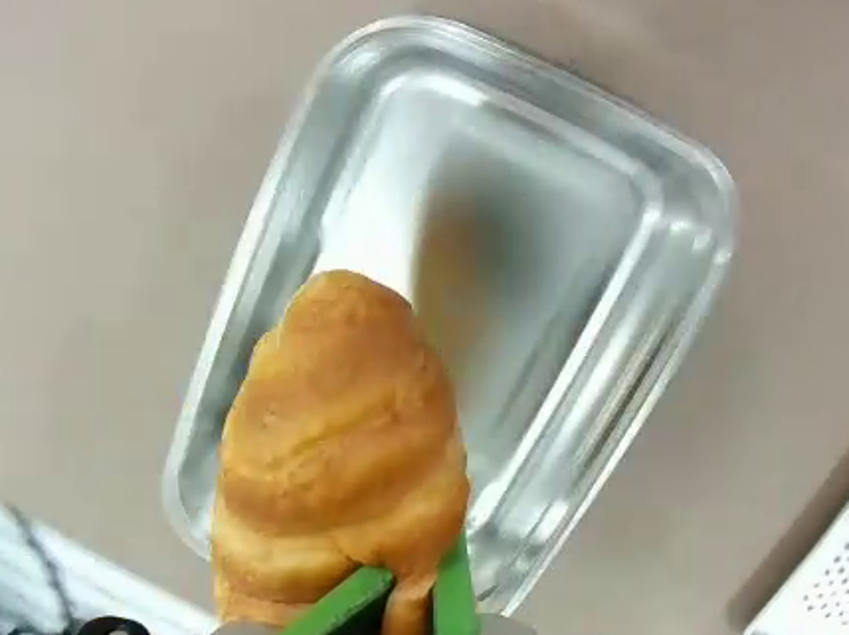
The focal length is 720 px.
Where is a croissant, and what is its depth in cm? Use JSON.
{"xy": [343, 477], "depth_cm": 12.4}
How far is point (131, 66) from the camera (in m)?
0.234
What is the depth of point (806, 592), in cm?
28.9
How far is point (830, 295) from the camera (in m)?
0.243
